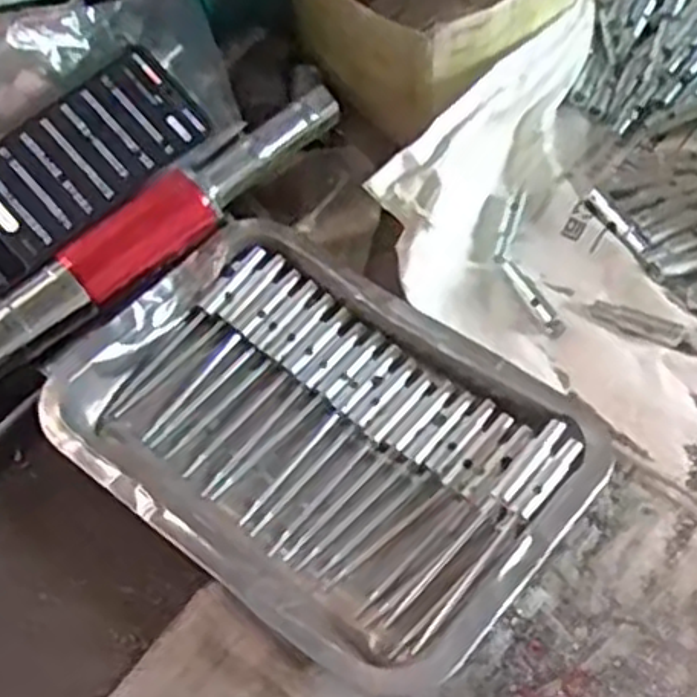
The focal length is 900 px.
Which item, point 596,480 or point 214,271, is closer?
point 596,480

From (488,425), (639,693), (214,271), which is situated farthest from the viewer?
(214,271)

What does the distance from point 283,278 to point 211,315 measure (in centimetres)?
4.6

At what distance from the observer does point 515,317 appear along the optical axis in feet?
1.691

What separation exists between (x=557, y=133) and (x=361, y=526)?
297 millimetres

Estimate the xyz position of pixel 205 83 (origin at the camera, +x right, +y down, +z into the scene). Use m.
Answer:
(-0.089, -0.161, 0.582)

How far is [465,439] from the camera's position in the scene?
463mm

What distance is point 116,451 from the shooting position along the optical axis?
462 millimetres

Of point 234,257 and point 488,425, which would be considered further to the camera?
point 234,257

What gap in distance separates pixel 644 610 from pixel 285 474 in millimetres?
189

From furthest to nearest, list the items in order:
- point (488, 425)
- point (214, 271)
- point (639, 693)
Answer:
1. point (214, 271)
2. point (488, 425)
3. point (639, 693)

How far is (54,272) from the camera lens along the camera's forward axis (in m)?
0.490

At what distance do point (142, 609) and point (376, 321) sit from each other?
198mm

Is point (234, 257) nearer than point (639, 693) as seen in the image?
No

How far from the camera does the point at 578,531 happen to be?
17.24 inches

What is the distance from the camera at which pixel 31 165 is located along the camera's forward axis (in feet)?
1.681

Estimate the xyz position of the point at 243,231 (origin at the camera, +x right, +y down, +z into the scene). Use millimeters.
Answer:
(-60, -65, 528)

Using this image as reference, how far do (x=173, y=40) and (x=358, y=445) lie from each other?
0.991 ft

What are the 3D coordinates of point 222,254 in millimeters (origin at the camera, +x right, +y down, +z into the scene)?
(-72, -52, 524)

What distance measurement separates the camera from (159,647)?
1.349ft

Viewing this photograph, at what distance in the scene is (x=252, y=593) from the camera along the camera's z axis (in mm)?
396

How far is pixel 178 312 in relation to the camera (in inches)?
19.98

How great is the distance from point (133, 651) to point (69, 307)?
18.9 cm
